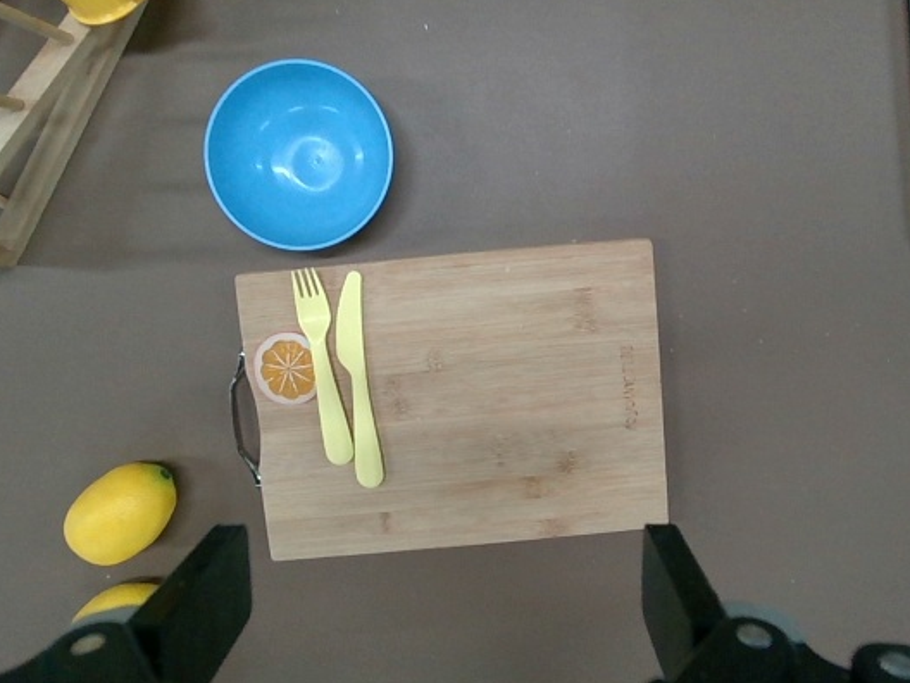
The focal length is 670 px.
The distance from the gripper fingertips to the orange at (283, 361) is what?
0.392 m, roughly.
